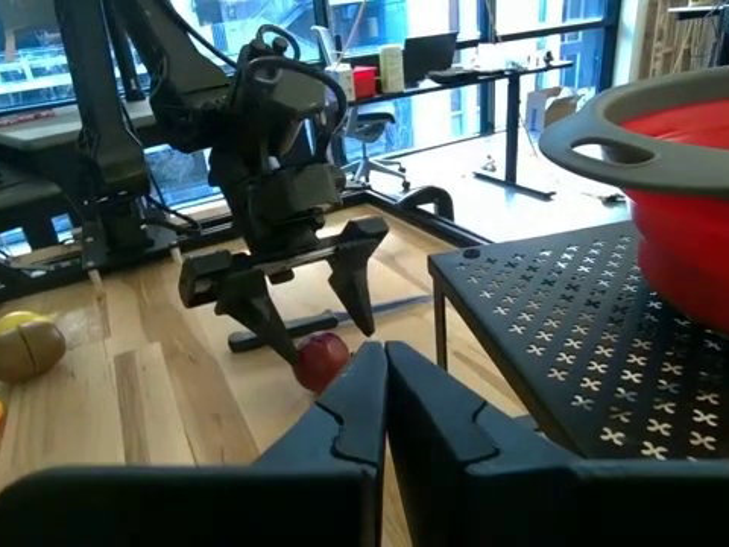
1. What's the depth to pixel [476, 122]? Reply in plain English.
The camera is separated from pixel [476, 122] by 415 centimetres.
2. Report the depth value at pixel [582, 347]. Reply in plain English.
Relative to the camera, pixel [582, 347] sits at a depth of 19 centimetres.
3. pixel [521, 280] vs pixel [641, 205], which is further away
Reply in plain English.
In this photo, of pixel [521, 280] and pixel [641, 205], the more distant one is pixel [521, 280].
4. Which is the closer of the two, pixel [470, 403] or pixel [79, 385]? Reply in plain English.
Looking at pixel [470, 403] and pixel [79, 385], the camera sits closer to pixel [470, 403].
